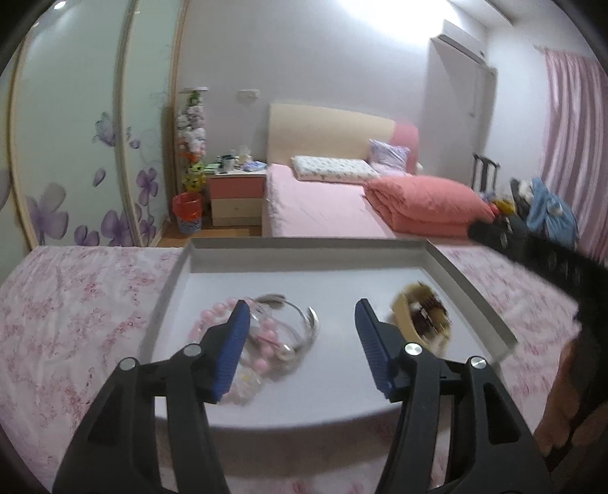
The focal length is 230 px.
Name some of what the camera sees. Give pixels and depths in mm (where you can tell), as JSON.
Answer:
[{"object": "silver bangle", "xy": [307, 323]}, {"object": "shallow white tray", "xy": [472, 288], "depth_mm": 220}, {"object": "cream watch", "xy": [402, 315], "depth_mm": 194}, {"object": "pink floral cloth", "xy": [75, 304]}]

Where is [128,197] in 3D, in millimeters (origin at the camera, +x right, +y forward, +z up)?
(-1063, 1101, 304)

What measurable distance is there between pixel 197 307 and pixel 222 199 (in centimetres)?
168.2

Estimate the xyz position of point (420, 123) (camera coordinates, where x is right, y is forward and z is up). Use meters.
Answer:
(1.205, 1.946, 1.287)

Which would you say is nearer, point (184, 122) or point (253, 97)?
point (184, 122)

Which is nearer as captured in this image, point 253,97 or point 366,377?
point 366,377

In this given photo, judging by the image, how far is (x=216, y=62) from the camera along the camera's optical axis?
1.420 m

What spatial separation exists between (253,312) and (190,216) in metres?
1.707

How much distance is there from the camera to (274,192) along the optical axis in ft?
4.624

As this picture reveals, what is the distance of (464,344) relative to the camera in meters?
0.185

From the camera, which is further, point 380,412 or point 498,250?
point 380,412

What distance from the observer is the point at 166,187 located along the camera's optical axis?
5.597 ft

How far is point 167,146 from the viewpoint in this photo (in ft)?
5.268

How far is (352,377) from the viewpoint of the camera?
161 millimetres

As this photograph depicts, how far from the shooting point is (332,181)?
1.642 metres

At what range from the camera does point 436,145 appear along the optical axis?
208.8cm

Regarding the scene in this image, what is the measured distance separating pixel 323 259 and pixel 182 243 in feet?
5.355

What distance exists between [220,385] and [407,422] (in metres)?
0.060
